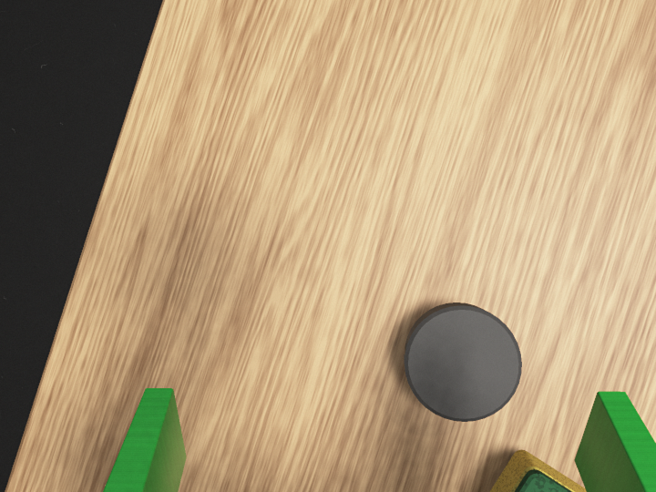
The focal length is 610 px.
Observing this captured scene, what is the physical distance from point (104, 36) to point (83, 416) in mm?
1085

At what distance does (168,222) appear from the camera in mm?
243

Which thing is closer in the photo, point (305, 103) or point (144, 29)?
point (305, 103)

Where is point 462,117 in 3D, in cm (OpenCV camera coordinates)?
(5.0, -4.8, 23.0)

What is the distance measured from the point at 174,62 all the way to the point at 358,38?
2.90 inches

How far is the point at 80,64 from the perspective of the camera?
3.847 feet

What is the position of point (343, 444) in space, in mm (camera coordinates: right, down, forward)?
(6, 75, 232)

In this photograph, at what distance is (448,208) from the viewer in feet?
0.754

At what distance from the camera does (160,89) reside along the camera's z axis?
245 millimetres

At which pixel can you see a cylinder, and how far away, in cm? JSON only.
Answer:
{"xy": [462, 362], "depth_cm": 20.6}

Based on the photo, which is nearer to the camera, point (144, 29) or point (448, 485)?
point (448, 485)

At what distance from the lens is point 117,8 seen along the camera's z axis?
1167 millimetres

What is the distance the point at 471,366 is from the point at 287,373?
70 mm

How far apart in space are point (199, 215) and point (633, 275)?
163 mm

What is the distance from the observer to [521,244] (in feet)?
0.742

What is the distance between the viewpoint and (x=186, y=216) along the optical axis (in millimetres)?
242

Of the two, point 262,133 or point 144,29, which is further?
point 144,29

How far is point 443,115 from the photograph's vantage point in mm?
231
